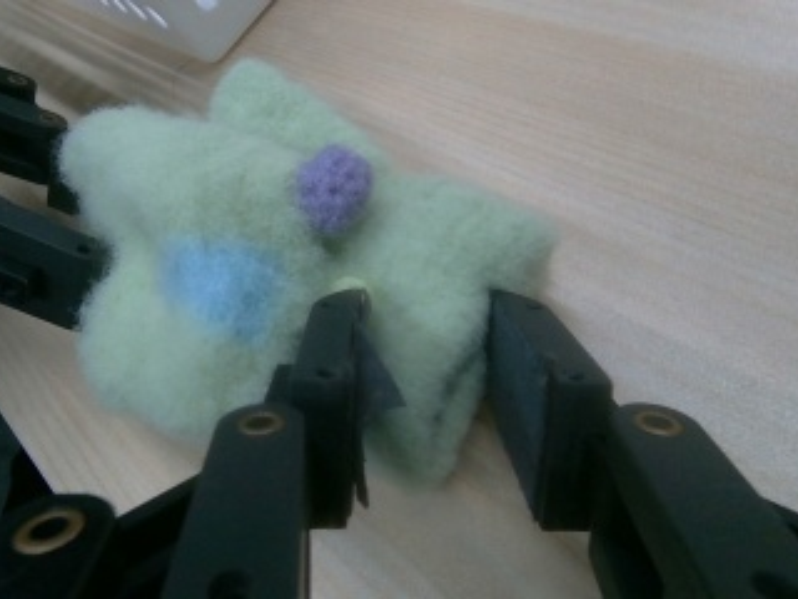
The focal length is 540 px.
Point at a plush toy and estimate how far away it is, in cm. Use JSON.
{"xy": [250, 205], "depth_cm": 9.7}
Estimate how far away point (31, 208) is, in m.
0.209
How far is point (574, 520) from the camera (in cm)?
7.4
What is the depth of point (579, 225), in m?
0.127
